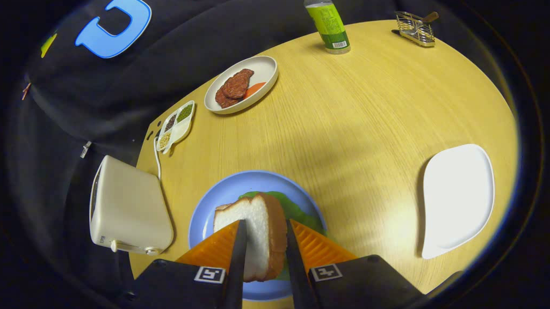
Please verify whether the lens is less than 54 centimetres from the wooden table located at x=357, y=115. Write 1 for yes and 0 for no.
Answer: 1
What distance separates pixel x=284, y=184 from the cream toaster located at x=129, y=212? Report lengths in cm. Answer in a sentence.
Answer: The vector from pixel x=284, y=184 to the cream toaster located at x=129, y=212 has a length of 25.5 centimetres.
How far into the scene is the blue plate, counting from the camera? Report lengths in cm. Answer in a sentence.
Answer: The blue plate has a depth from the camera of 24.3 centimetres.
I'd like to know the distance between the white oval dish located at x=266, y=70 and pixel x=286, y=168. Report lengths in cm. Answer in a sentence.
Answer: distance from the white oval dish located at x=266, y=70 to pixel x=286, y=168 is roughly 29.3 centimetres
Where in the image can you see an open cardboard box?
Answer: I don't see any open cardboard box in this image.
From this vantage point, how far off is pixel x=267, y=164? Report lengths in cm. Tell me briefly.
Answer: Measured from the camera, pixel x=267, y=164 is 26.4 centimetres away.
